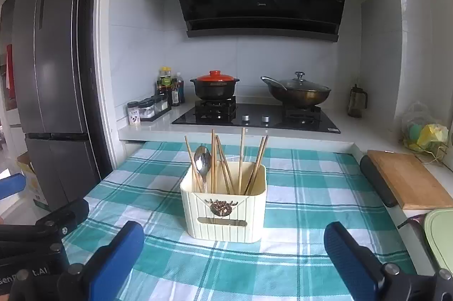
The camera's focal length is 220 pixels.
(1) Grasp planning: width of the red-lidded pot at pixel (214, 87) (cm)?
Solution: 20.4 cm.
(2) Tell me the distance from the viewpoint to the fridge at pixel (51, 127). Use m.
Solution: 0.945 m.
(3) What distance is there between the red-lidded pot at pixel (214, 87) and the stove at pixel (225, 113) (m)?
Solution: 0.140 m.
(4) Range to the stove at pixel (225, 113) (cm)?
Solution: 106.8 cm.
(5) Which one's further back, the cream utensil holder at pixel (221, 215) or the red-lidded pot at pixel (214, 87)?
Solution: The red-lidded pot.
